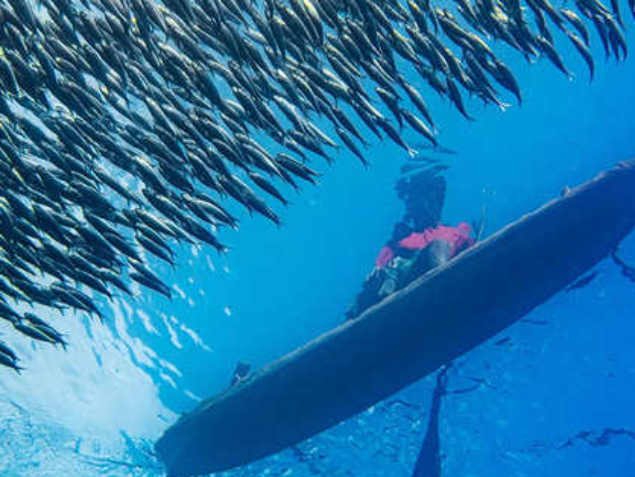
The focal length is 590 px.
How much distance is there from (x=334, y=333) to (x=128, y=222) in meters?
5.79

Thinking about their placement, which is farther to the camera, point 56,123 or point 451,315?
point 451,315

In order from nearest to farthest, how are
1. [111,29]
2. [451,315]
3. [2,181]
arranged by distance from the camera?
[111,29], [2,181], [451,315]

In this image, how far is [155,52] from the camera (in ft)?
15.6

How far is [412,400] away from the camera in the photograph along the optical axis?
47.4 ft

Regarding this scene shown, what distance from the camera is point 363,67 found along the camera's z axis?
4.86m

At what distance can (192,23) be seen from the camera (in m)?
4.62

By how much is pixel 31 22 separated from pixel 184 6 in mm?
1101

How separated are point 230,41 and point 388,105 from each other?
1.26 m

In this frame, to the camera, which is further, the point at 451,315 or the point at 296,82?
the point at 451,315

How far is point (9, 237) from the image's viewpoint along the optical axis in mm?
5449

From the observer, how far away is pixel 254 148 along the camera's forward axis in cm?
460

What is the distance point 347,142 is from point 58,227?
2472 millimetres

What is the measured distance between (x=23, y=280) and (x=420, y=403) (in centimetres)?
1128

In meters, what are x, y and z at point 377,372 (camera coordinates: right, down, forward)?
(1.05, 2.34, 10.12)

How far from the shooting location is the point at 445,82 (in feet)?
15.9

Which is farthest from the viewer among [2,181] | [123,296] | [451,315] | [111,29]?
[123,296]

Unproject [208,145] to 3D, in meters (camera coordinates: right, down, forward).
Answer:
(-0.93, -0.80, 5.09)

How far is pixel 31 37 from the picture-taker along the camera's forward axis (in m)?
4.65

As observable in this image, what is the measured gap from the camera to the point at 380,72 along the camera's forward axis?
4.71 meters

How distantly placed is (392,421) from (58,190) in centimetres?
1178

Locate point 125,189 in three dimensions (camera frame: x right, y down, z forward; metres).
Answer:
(-1.49, -0.38, 4.61)

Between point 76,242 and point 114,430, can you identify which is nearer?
point 76,242
